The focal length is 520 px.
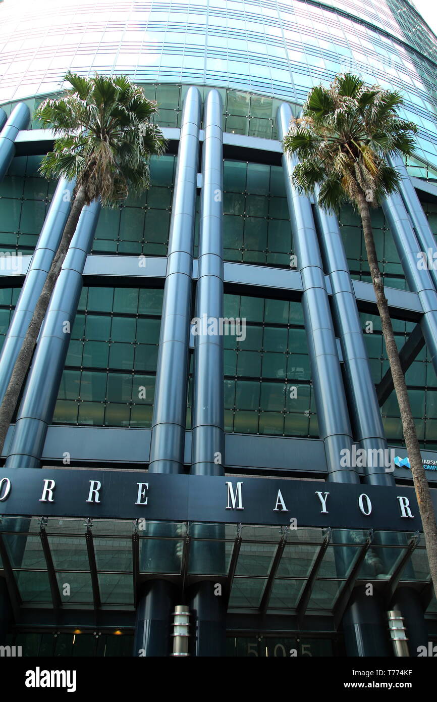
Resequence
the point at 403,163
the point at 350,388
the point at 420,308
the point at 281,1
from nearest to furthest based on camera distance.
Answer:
the point at 350,388
the point at 420,308
the point at 403,163
the point at 281,1

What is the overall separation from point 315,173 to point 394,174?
2642 millimetres

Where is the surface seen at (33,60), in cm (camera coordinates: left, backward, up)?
(1143, -3203, 1792)

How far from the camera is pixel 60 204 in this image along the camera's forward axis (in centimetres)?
2250

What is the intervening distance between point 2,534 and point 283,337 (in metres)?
16.1

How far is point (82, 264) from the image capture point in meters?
20.8

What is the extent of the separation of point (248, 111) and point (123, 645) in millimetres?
26399

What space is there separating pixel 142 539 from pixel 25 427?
550cm

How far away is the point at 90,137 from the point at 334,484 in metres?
13.1

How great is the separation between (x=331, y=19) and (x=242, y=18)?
898cm

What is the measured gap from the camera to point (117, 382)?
23953 mm

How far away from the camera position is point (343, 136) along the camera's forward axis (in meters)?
16.8

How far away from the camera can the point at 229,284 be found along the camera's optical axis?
845 inches

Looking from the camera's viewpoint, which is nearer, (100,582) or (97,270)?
(100,582)

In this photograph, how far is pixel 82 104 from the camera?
16609 mm

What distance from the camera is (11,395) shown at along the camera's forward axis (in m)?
12.4

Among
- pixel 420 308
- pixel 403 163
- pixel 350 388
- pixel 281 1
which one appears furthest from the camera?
pixel 281 1

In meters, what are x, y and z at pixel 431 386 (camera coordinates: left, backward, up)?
(-11.03, -26.86, -1.84)

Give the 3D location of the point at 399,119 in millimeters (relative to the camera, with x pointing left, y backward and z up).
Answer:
(-6117, -17469, 7784)

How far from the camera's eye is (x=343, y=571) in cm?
1452

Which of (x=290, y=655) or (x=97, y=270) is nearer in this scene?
(x=290, y=655)

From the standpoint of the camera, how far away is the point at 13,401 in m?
12.3
